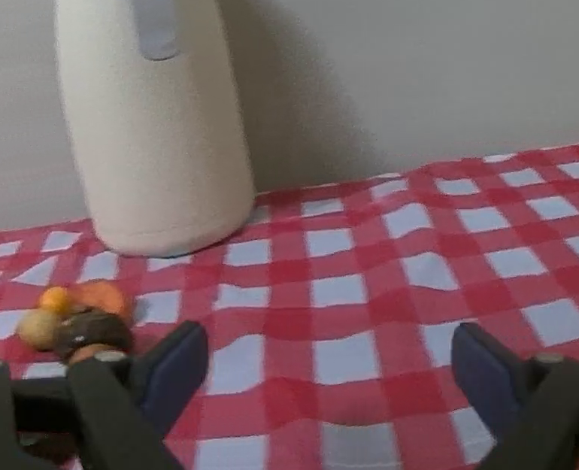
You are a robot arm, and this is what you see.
* **point (566, 272) depth from viewpoint (cm):** 30.0
* **direct distance point (407, 407)–point (578, 268) (cm):** 14.9
* **point (523, 197) z distance from camera (cm):** 39.7
* **point (578, 268)/point (407, 407) farther from lens:** point (578, 268)
* **real distance point (566, 272) to point (383, 347) (cm):** 12.3
